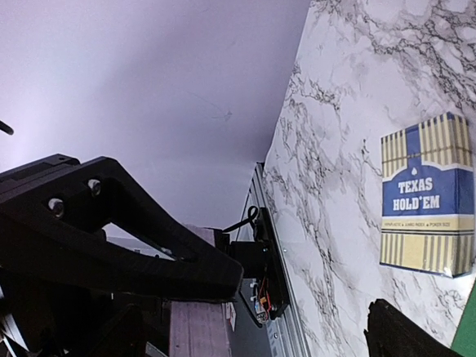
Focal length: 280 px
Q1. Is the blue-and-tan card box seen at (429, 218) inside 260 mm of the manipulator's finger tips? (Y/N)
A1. Y

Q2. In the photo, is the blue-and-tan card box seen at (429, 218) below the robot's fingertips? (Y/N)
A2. N

